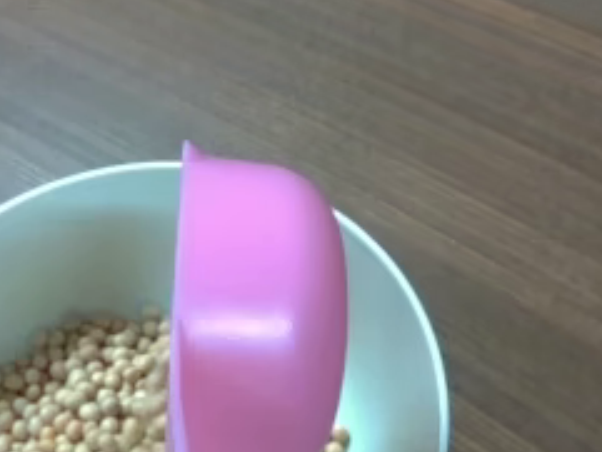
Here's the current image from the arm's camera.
* **the point at [573, 423] vs the point at [241, 76] nearer:** point at [573, 423]
* **deeper object, the point at [498, 338] vs the point at [398, 66]:** point at [398, 66]
* **camera depth of the point at [463, 73] (centimeters):** 44.6
* **the point at [493, 193] depth value (centimeters):** 39.2
* **viewer distance to the point at [533, 86] (centimeters):** 43.7
